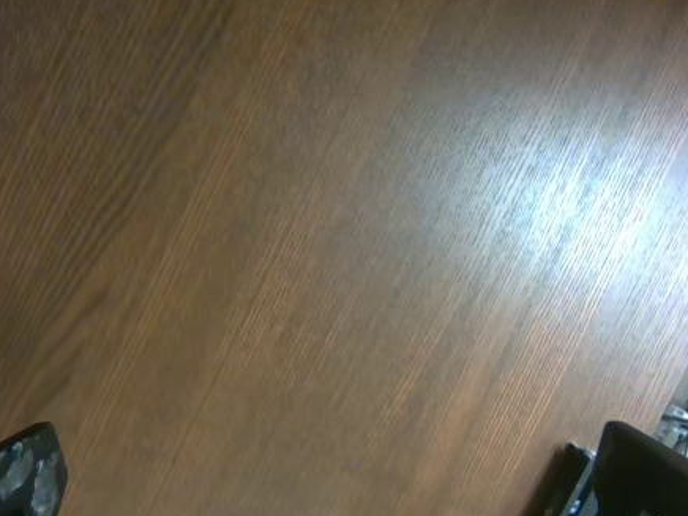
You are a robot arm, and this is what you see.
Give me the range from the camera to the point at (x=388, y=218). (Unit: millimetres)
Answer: ~303 millimetres
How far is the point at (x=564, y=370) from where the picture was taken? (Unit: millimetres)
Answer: ~346 millimetres
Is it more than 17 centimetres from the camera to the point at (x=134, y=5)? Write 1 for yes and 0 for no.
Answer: 1
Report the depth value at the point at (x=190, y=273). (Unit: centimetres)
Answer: ~28 centimetres
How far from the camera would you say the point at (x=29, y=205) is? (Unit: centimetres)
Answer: ~26 centimetres
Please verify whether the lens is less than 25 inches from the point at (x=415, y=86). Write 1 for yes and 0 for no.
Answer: 1
